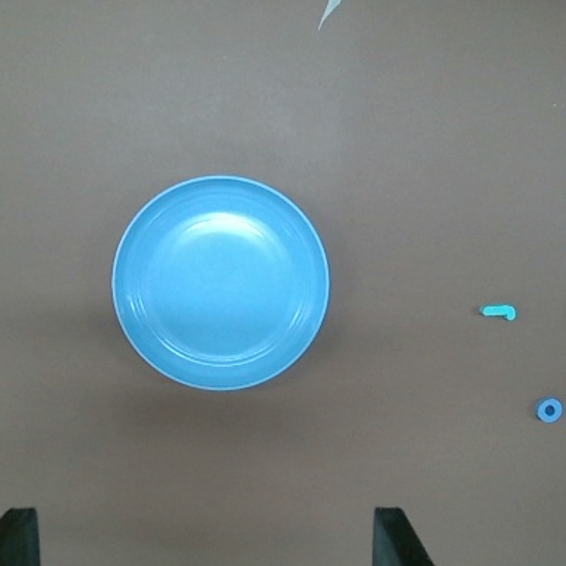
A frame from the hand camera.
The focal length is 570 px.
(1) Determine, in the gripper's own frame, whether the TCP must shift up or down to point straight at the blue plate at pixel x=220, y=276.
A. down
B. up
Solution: B
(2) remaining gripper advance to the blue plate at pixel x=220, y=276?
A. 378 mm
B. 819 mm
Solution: A
